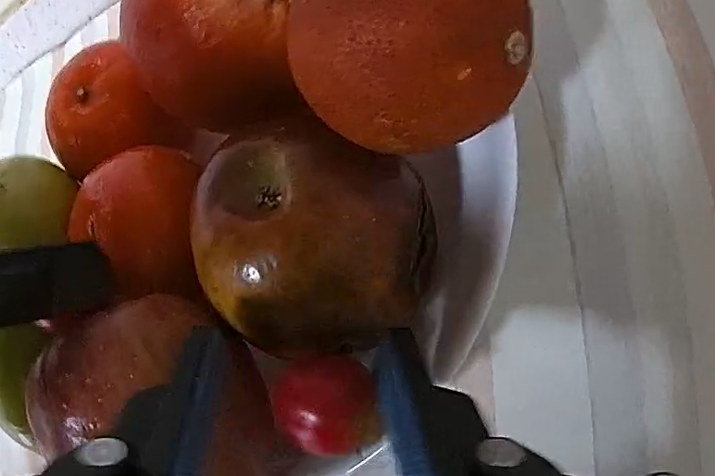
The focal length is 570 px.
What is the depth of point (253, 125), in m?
0.14
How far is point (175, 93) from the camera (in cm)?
13.8
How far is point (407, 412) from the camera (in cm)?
8.7
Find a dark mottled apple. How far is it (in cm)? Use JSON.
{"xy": [310, 234], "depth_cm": 11.6}
